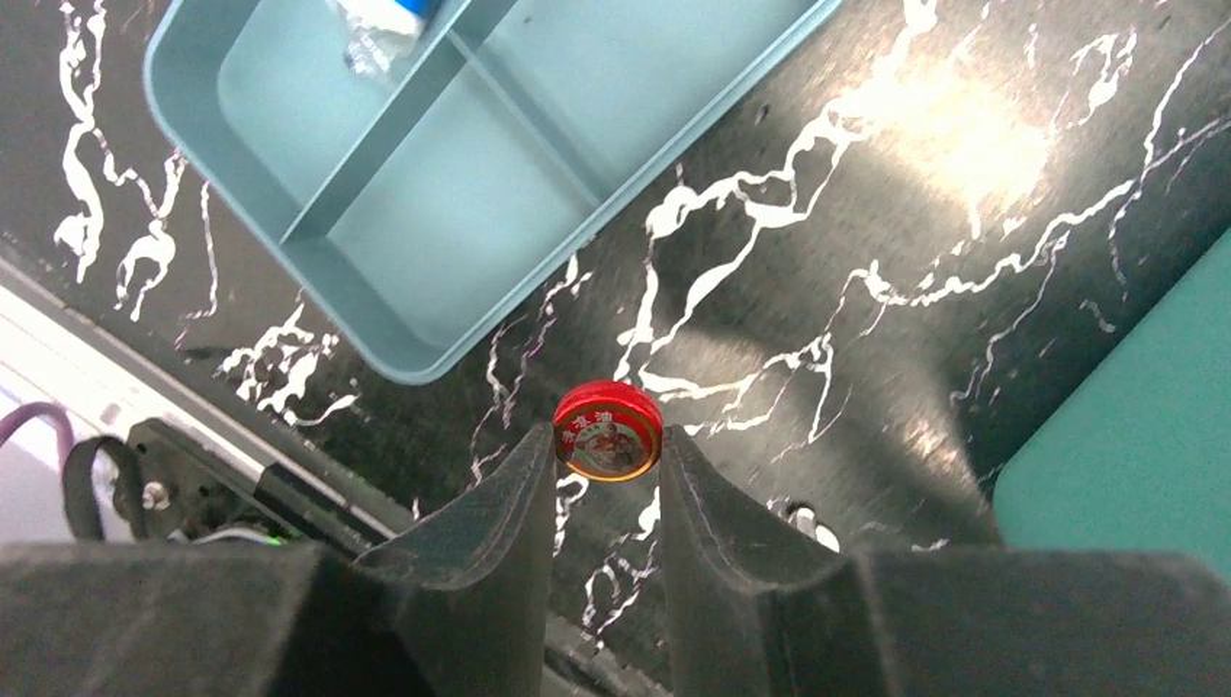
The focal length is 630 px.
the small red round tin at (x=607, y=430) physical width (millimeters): 24
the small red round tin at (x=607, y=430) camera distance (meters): 0.14
